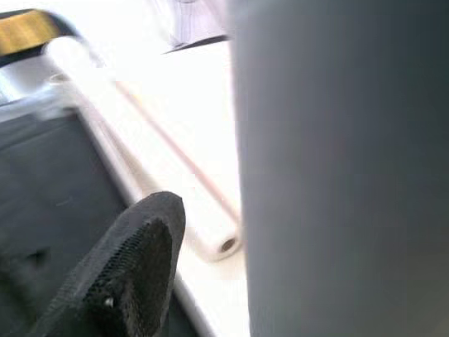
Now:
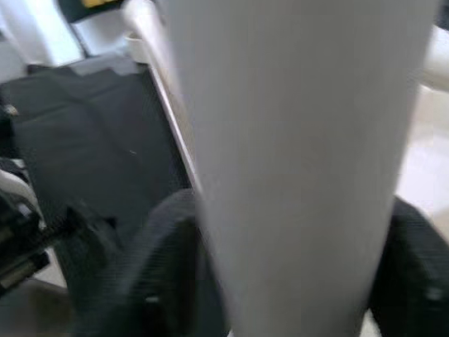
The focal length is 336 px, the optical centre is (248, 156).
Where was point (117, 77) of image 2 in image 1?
[39, 123]
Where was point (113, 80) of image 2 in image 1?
[35, 126]
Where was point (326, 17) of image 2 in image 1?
out of view
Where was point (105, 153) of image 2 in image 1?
[28, 205]
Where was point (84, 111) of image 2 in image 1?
[0, 161]
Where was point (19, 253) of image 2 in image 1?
out of view
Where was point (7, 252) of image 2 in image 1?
out of view
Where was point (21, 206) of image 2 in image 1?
out of view
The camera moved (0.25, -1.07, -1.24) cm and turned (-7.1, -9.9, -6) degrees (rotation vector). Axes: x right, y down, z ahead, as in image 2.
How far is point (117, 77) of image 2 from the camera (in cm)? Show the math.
In image 1: (39, 123)
Lens distortion: small
With the camera's turn undone = (39, 123) rotated by (7.1, 9.9, 6) degrees = (115, 67)
Shift in y = 67 - 77 = -10 px
Pixels from centre = 67 - 156 = -89 px
Depth = (focal length * move down - pixels from centre * move ahead) / shift = (336 * (-1.07) - (-89) * (-1.24)) / (-10) = (-359.52 - 110.36) / (-10) = -469.88 / (-10) = 47.0 cm
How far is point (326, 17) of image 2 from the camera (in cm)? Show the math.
In image 1: out of view, so can't triangulate
Depth by eye ≈ 5.0 cm
